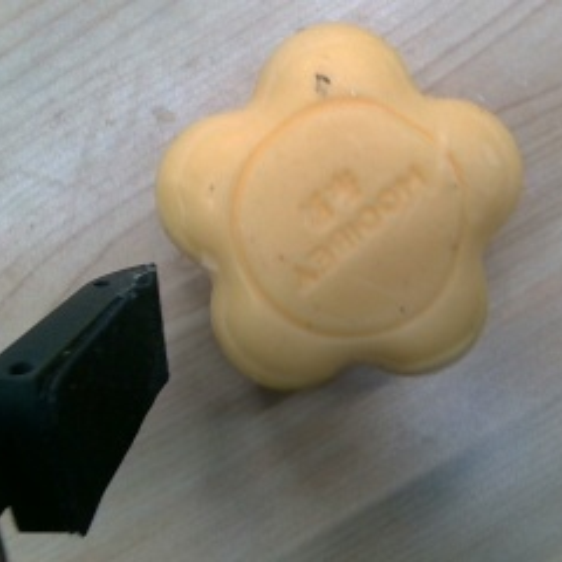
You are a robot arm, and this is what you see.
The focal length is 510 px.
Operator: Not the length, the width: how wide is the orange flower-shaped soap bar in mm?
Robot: About 58 mm, judging by the image.
